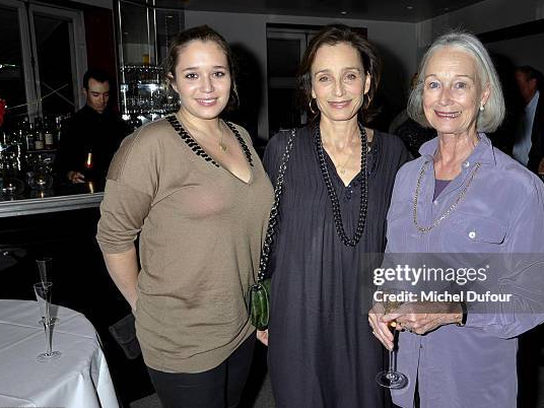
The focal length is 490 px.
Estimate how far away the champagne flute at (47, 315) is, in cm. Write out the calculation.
Edge pixels: (45, 281), (49, 359)
Actual size ≈ 24.0 cm
Size in pixels = √((49 − 45)² + (359 − 281)²) = 78 px
Depth = focal length × actual size ÷ size in pixels = 490 × 24.0 ÷ 78 = 150.8 cm
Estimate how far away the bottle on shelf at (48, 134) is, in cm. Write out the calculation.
Edge pixels: (49, 120), (48, 148)
Actual size ≈ 35.7 cm
Size in pixels = √((49 − 48)² + (148 − 120)²) = 28 px
Depth = focal length × actual size ÷ size in pixels = 490 × 35.7 ÷ 28 = 624.8 cm
